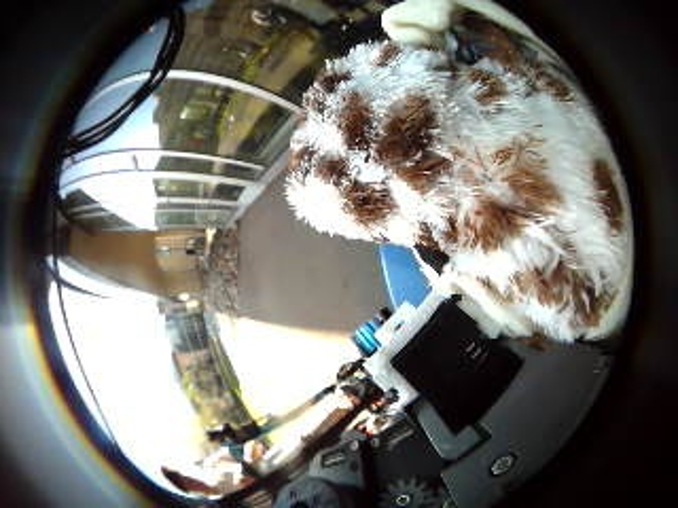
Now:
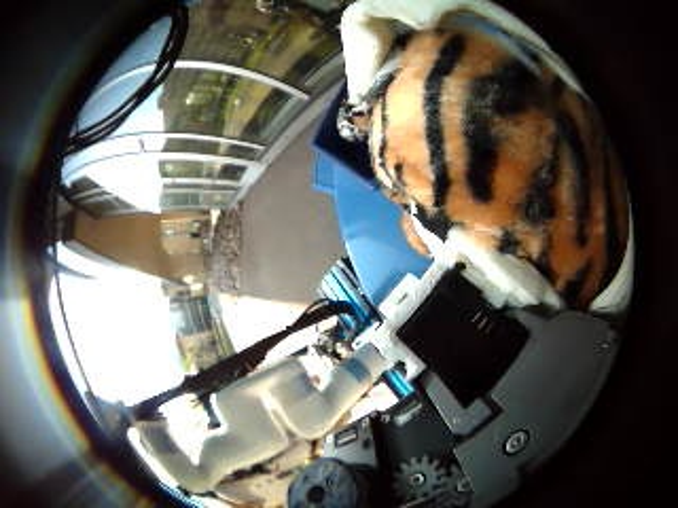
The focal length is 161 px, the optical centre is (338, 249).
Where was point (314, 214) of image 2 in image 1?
[319, 239]
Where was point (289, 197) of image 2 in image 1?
[290, 220]
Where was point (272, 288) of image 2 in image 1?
[273, 312]
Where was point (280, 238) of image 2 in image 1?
[282, 261]
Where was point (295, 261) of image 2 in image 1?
[299, 286]
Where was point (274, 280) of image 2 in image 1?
[276, 304]
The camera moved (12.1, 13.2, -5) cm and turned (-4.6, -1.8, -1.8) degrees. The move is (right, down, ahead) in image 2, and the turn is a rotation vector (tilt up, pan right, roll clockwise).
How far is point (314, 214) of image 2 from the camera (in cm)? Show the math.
Same point in image 1: (319, 239)
Lens distortion: small
Corrected for the turn = (319, 239) rotated by (4.6, 1.8, 1.8) degrees = (325, 225)
Parallax in x = 325 - 314 = 11 px
Pixels from centre = 325 - 338 = -13 px
Depth = (focal length · move right - pixels from centre · move ahead) / parallax = (161 · 12.1 - (-13) · (-5)) / 11 = (1948.1 - 65) / 11 = 1883.1 / 11 = 171.2 cm
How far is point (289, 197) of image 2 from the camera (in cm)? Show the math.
Same point in image 1: (290, 220)
Lens distortion: small
Corrected for the turn = (290, 220) rotated by (4.6, 1.8, 1.8) degrees = (296, 205)
Parallax in y = 205 - 197 = 8 px, too small to triangulate
Depth by eye ≈ 207.6 cm
